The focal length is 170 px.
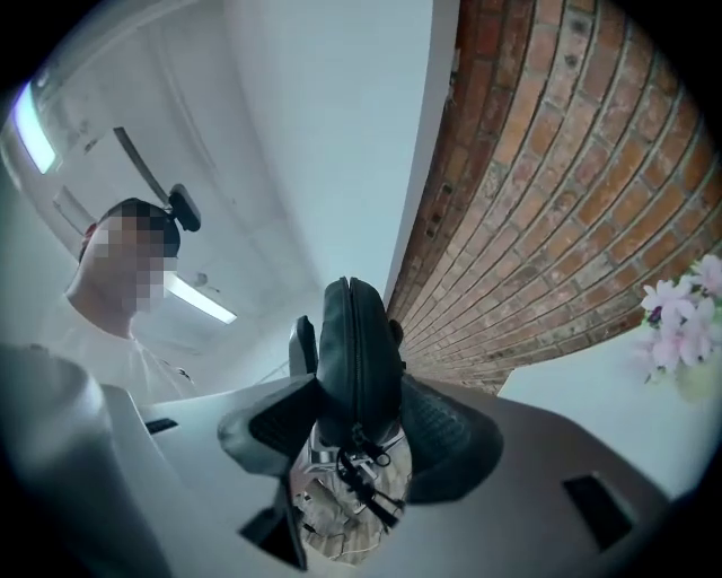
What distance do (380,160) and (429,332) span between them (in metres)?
1.043

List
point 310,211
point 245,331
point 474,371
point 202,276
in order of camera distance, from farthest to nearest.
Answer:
point 245,331, point 202,276, point 310,211, point 474,371

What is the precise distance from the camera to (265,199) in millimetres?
1647

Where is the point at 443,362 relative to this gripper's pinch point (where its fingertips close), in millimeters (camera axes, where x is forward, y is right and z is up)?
(1074, 660, -500)

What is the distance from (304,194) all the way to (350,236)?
0.532m

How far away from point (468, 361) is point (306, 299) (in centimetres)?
291.7

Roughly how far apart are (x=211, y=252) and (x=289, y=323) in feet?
5.968

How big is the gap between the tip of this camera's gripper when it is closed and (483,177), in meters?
0.545

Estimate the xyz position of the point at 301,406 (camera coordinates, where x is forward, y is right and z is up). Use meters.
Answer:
(0.087, -0.034, -0.069)

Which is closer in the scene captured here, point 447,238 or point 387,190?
point 387,190

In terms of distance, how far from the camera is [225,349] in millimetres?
2787

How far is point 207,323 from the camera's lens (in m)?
2.448

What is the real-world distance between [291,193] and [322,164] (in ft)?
2.535

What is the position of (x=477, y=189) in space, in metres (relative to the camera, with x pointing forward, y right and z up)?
(0.379, 0.332, 0.287)

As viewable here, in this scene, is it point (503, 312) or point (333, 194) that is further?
point (333, 194)

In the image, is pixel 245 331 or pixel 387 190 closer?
pixel 387 190

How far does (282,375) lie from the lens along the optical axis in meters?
2.614

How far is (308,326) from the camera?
129 millimetres

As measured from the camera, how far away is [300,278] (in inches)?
120.20

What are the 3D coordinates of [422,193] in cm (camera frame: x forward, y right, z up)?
(53.8, 22.5, 34.9)

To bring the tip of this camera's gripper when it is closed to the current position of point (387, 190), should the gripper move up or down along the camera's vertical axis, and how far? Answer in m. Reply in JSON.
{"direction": "up", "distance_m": 0.370}

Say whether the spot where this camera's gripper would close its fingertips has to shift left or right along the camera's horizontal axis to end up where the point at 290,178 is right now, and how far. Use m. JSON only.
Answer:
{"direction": "left", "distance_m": 0.506}

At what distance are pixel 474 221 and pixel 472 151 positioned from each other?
20.5 centimetres

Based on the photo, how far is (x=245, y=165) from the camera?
4.096 feet

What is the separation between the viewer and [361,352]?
99mm

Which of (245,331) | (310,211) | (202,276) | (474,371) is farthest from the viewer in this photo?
(245,331)

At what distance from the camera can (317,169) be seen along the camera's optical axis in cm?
72.5
